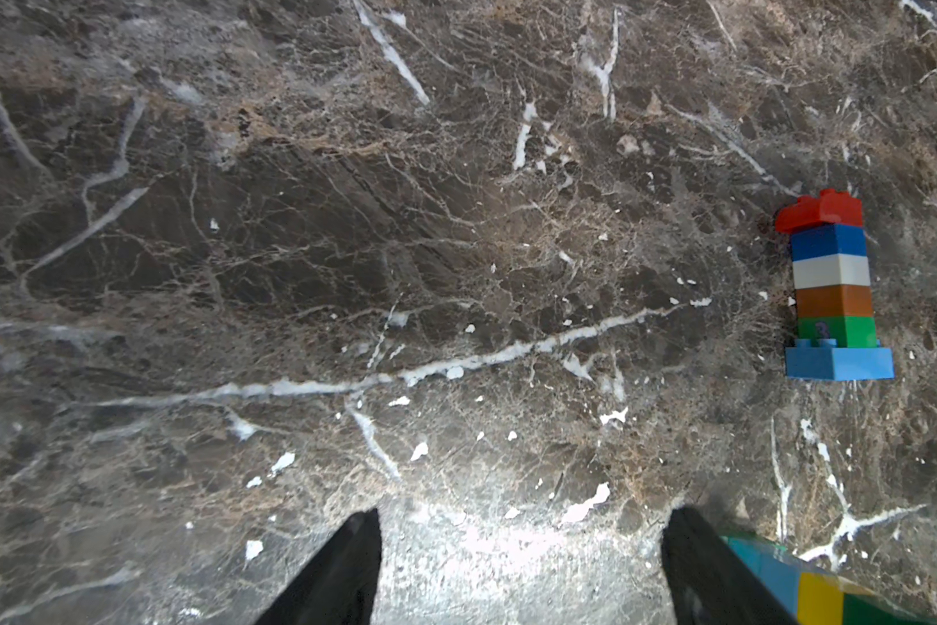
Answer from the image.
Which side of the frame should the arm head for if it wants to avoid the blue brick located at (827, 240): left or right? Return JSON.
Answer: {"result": "left"}
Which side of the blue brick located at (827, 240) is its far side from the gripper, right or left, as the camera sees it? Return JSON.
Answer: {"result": "right"}
